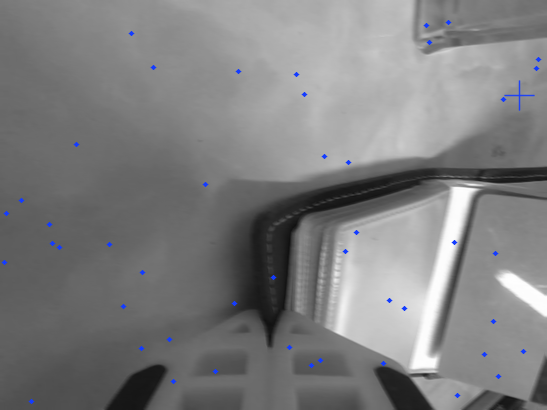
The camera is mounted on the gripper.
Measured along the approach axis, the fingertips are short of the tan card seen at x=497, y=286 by 1 inch.
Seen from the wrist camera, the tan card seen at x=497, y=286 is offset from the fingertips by 3 inches right.
